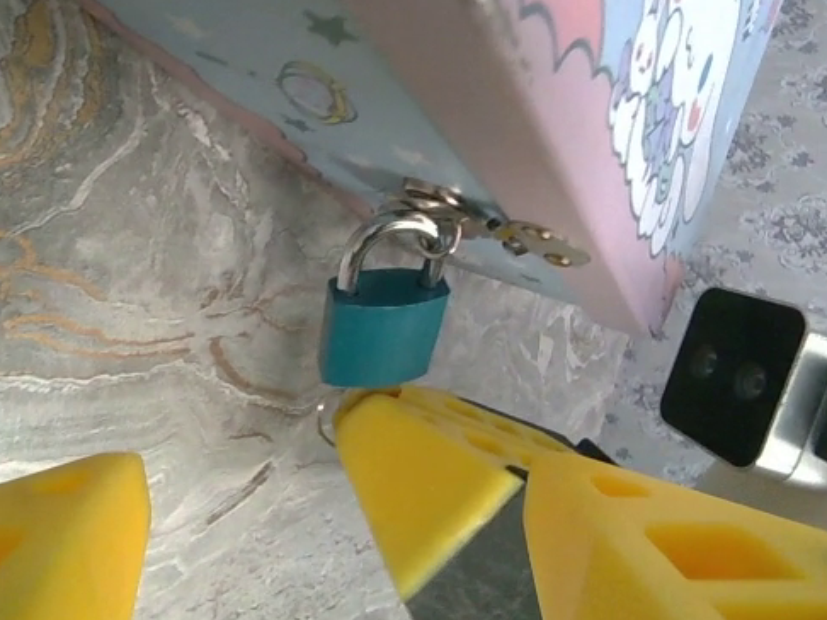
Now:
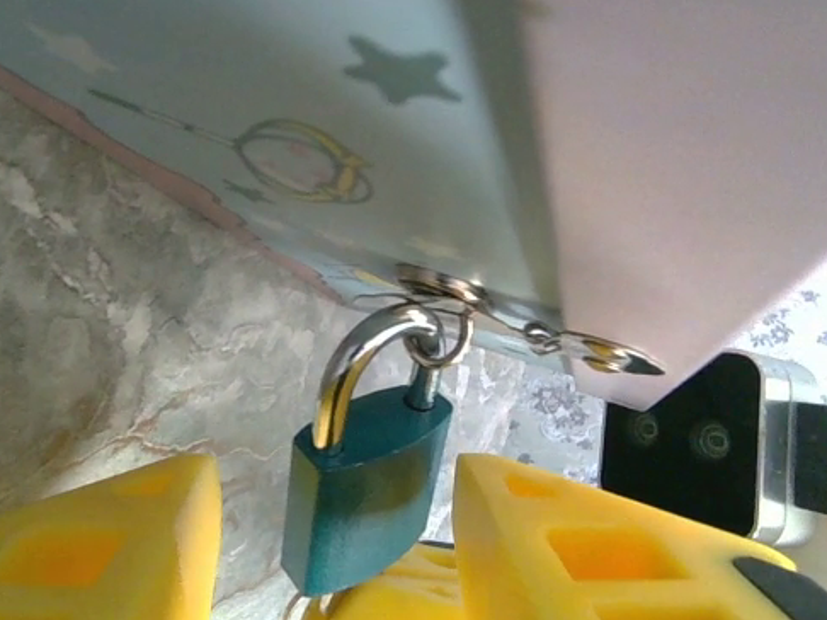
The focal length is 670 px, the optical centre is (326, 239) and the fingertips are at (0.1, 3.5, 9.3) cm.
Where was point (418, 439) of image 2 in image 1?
[420, 303]
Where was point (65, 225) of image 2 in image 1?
[223, 154]
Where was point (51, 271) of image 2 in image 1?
[214, 182]
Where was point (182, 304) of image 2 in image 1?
[294, 220]
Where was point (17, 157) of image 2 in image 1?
[199, 108]
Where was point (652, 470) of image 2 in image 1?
[694, 400]
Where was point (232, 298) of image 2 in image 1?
[329, 224]
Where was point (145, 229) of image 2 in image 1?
[270, 163]
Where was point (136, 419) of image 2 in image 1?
[260, 296]
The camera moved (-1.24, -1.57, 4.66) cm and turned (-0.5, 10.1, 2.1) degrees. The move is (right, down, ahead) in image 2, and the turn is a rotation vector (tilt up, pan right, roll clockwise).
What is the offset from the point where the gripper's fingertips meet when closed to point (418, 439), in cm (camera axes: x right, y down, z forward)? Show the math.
Match in image 1: (420, 303)
Lens distortion: small
With the camera's turn undone = (420, 303) rotated by (0.5, -10.1, -2.1) degrees = (303, 295)
Parallax in y = 295 - 439 = -144 px
Pixels from centre = 295 - 239 = 56 px
Depth = (focal length * move down - pixels from centre * move ahead) / parallax = (670 * (-1.57) - 56 * 4.66) / (-144) = (-1051.9 - 260.96) / (-144) = -1312.86 / (-144) = 9.1 cm
Right of the camera = (x - centre x) * depth / focal length = (418 - 326) * 9.1 / 670 = 1.2 cm
Down from the camera = (y - centre y) * depth / focal length = (439 - 239) * 9.1 / 670 = 2.7 cm
Offset = (right, down, depth) - fingertips = (1.2, 2.7, 9.1) - (0.1, 3.5, 9.3) = (1.1, -0.8, -0.2) cm
Would closing now pinch that exact spot? yes
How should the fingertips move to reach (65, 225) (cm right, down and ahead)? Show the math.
Match in image 1: (223, 154)
Lens distortion: small
With the camera's turn undone = (223, 154) rotated by (0.5, -10.1, -2.1) degrees = (94, 150)
Parallax in y = 150 - 225 = -75 px
Pixels from centre = 150 - 239 = -89 px
Depth = (focal length * move down - pixels from centre * move ahead) / parallax = (670 * (-1.57) - (-89) * 4.66) / (-75) = (-1051.9 - (-414.74)) / (-75) = -637.16 / (-75) = 8.5 cm
Right of the camera = (x - centre x) * depth / focal length = (65 - 326) * 8.5 / 670 = -3.3 cm
Down from the camera = (y - centre y) * depth / focal length = (225 - 239) * 8.5 / 670 = -0.2 cm
Offset = (right, down, depth) - fingertips = (-3.3, -0.2, 8.5) - (0.1, 3.5, 9.3) = (-3.4, -3.7, -0.8) cm
Would closing now pinch that exact spot? no
